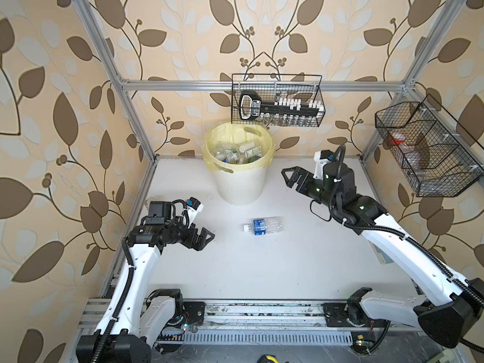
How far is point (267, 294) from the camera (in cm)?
79.8
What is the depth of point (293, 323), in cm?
74.1
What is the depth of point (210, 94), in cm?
97.9
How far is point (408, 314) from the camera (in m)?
0.493
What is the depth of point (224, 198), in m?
1.052
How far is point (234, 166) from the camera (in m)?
0.804
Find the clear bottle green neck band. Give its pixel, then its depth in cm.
(256, 152), 95.7 cm
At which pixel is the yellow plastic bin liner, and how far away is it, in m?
(237, 132), 0.994 m
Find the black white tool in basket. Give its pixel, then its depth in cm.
(251, 107), 84.8 cm
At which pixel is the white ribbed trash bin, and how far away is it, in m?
(241, 187), 0.919 m
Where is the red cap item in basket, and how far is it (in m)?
(398, 138), 0.817 m
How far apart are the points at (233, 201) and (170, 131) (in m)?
0.485
